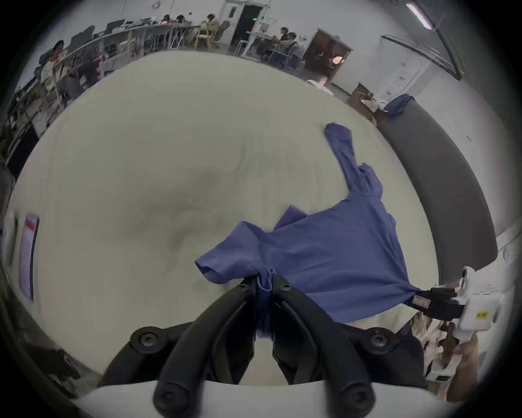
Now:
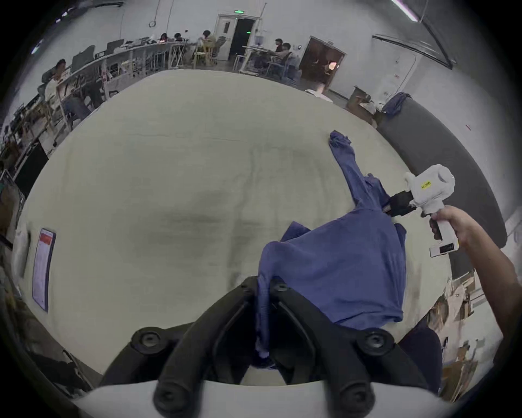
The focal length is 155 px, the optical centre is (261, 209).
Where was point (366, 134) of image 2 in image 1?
[365, 130]
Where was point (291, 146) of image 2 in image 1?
[289, 134]
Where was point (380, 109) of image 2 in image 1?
[381, 108]
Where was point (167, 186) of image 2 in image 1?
[160, 168]
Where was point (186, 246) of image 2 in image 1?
[177, 230]
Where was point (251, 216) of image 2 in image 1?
[244, 202]
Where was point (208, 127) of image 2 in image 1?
[205, 110]
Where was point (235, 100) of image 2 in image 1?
[234, 85]
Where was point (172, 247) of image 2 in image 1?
[163, 231]
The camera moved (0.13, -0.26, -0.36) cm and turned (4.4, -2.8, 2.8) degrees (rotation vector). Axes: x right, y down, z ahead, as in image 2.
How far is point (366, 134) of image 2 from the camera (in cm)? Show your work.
In image 1: (365, 130)
Lens distortion: too large to triangulate
Depth by eye ≈ 80.9 cm
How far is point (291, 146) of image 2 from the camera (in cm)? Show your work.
In image 1: (289, 134)
Lens distortion: too large to triangulate
Depth by eye ≈ 40.0 cm
